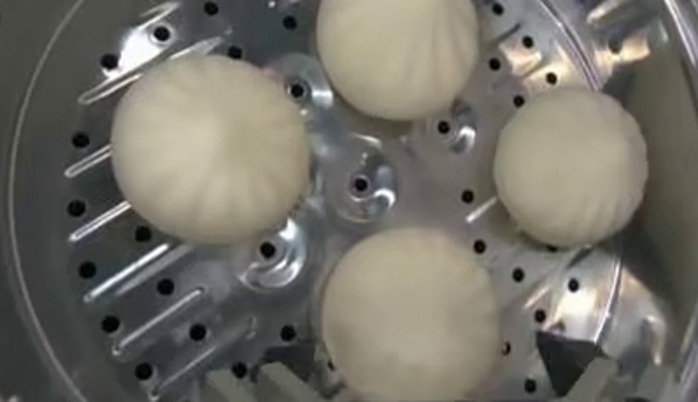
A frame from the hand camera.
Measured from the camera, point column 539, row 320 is 27.2 cm away.
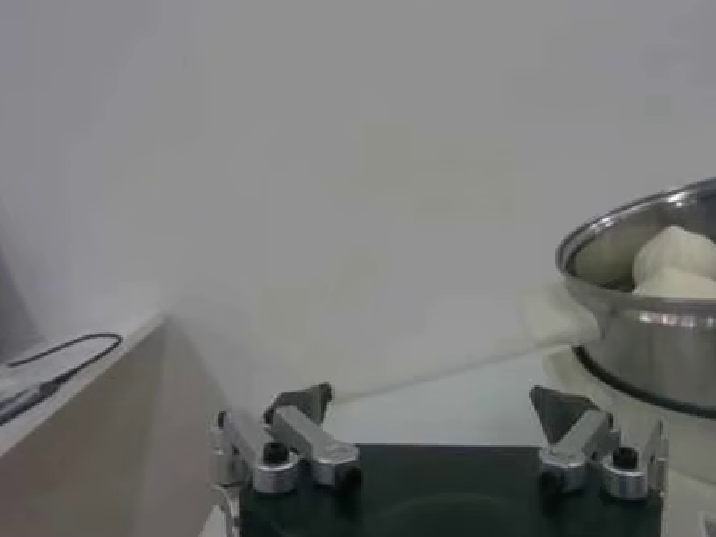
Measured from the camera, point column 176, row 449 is 84.4 cm away.
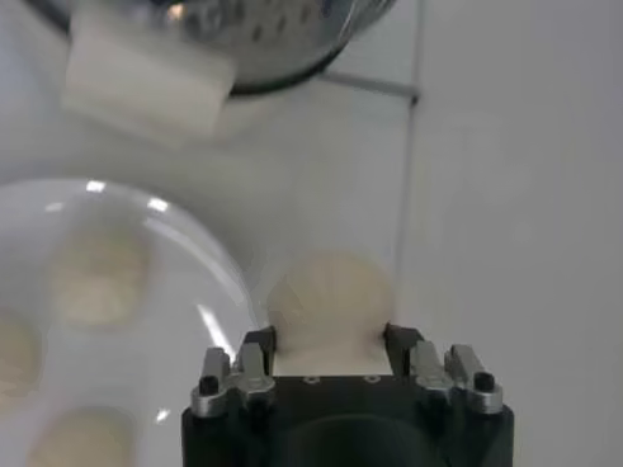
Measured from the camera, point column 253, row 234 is 45.3 cm away.
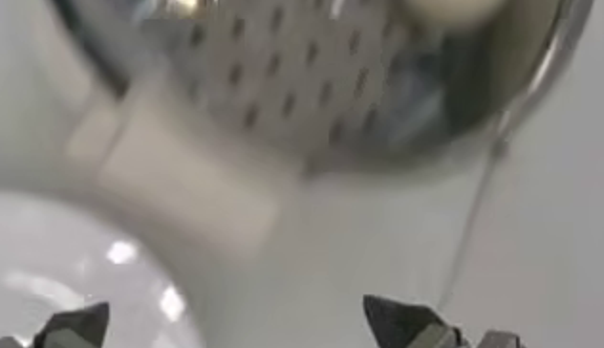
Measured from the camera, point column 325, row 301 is 52.5 cm away.
